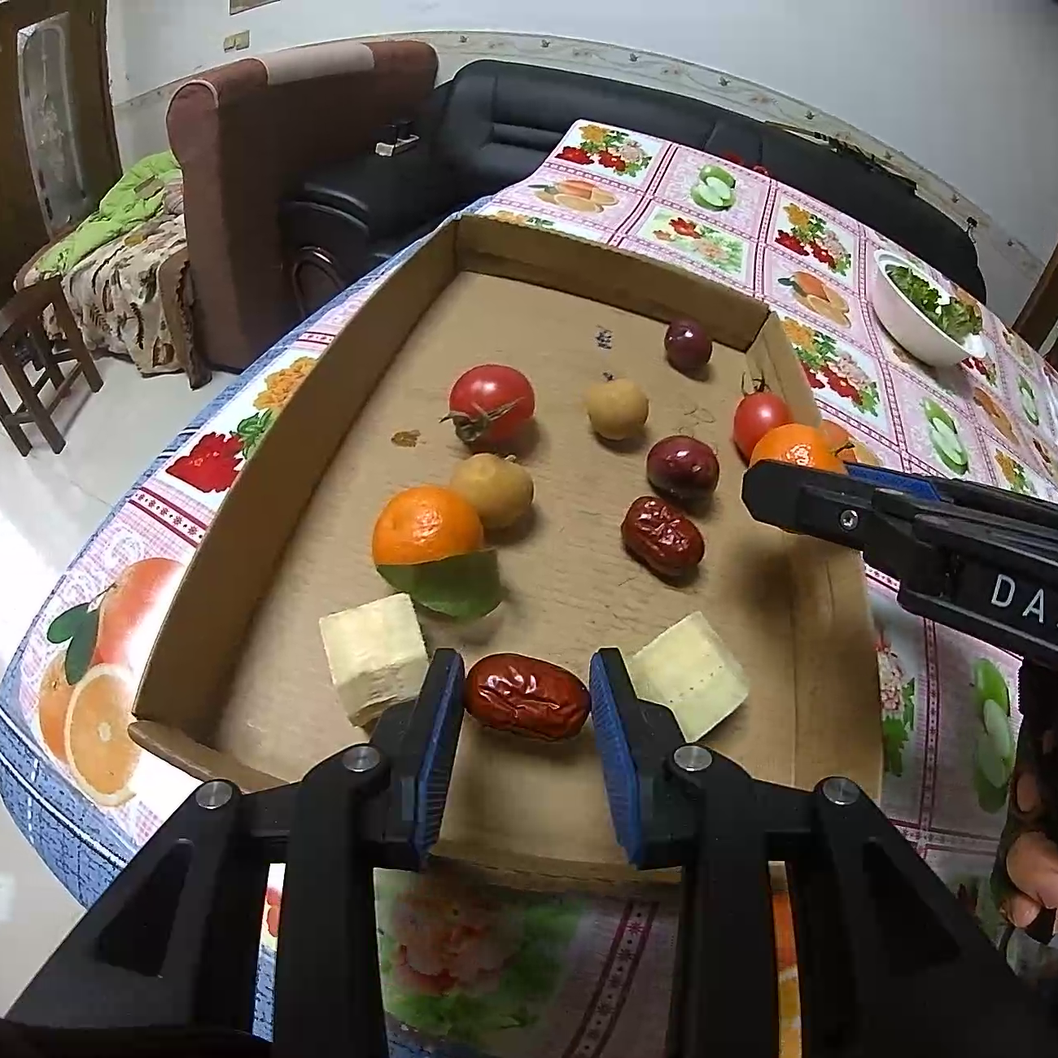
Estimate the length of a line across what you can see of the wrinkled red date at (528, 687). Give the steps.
True size ~ 1.9 cm
Edge pixels: (517, 733), (536, 658)
Size in pixels = sqrt((536 - 517)**2 + (733 - 658)**2) = 77 px
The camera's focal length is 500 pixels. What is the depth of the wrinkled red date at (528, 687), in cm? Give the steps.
Distance = focal length * true size / size in pixels = 500 * 1.9 / 77 = 12.3 cm
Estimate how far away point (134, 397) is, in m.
1.227
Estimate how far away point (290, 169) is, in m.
0.921
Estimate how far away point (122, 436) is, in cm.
113.9
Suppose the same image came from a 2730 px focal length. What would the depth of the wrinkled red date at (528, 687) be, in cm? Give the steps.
Distance = focal length * true size / size in pixels = 2730 * 1.9 / 77 = 67.4 cm
